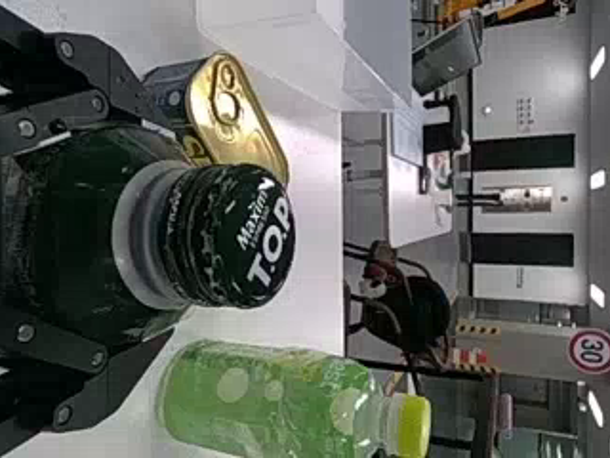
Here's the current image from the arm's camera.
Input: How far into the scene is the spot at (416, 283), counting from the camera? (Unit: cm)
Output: Approximately 163.0 centimetres.
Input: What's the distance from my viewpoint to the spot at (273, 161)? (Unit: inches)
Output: That's 10.3 inches.
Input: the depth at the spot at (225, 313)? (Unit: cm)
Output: Estimated at 30.7 centimetres.
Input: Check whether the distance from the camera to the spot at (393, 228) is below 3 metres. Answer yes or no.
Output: Yes.
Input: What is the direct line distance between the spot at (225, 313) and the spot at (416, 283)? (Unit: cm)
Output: Close to 142.4 centimetres.
